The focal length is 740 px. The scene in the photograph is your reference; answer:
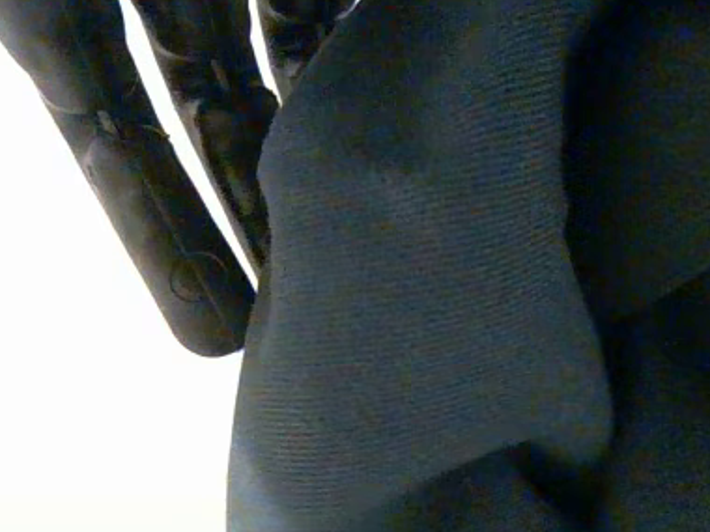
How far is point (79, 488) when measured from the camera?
443mm

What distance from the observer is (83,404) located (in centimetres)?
44.7

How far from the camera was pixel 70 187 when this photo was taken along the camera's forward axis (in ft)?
1.498

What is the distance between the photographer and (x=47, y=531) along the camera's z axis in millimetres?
438

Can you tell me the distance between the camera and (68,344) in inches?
17.67

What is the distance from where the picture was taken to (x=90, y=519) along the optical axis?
442 mm

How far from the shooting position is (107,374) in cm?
45.1

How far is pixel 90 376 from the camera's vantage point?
1.474ft

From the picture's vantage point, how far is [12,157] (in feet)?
1.486
